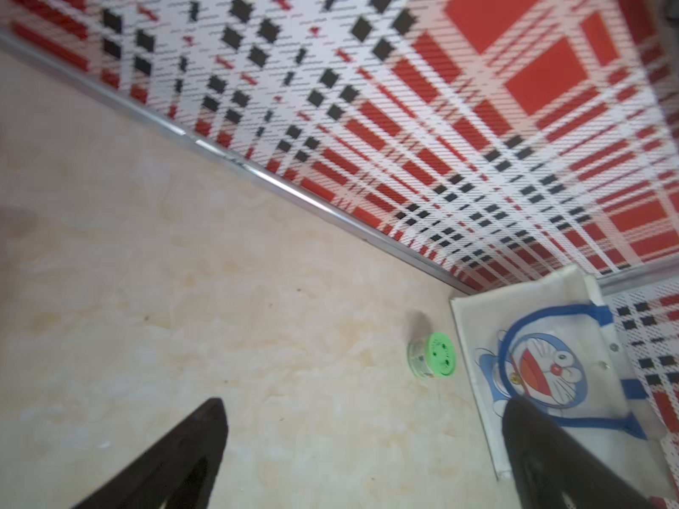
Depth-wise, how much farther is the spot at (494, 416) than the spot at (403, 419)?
Approx. 90 millimetres.
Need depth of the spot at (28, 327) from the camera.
Approx. 269 millimetres.
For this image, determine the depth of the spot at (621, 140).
Approx. 371 millimetres.
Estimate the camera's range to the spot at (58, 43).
Approx. 371 millimetres.
